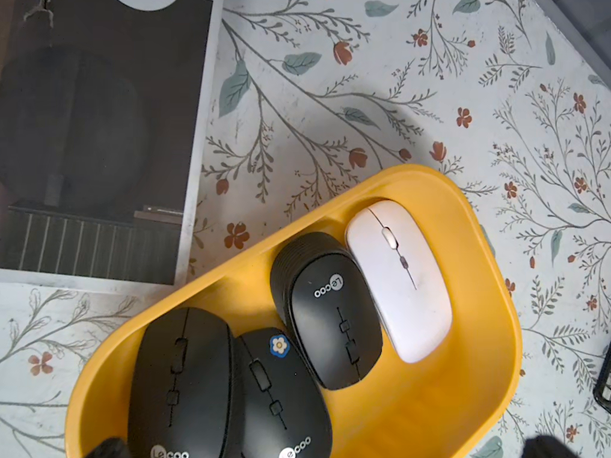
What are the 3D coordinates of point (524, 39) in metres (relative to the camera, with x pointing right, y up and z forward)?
(0.204, 0.165, 0.366)

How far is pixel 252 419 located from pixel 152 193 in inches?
5.18

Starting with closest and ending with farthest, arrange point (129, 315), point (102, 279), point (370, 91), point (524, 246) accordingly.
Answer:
1. point (102, 279)
2. point (129, 315)
3. point (370, 91)
4. point (524, 246)

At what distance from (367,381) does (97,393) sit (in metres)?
0.177

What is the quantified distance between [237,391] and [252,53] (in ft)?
0.671

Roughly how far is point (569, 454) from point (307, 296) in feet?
0.571

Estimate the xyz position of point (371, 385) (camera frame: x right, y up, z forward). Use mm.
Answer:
(49, -107, 293)

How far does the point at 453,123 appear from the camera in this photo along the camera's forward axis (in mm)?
334

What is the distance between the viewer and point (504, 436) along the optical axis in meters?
0.334

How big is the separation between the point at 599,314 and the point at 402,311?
24.2 cm

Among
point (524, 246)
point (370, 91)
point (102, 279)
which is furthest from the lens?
point (524, 246)

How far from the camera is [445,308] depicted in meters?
0.294

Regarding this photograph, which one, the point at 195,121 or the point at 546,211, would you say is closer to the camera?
the point at 195,121

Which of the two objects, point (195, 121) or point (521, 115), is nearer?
point (195, 121)

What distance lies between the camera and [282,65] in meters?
0.286

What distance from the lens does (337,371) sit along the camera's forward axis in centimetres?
25.8

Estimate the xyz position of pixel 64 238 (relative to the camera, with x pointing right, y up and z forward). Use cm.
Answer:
(-11.7, -0.5, 20.2)

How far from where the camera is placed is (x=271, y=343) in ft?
0.824

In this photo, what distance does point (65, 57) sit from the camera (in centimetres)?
20.7

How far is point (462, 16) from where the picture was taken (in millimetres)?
343

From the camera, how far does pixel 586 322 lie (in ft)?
1.223

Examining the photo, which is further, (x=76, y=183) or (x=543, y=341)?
(x=543, y=341)

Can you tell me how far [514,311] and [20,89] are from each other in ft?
0.994
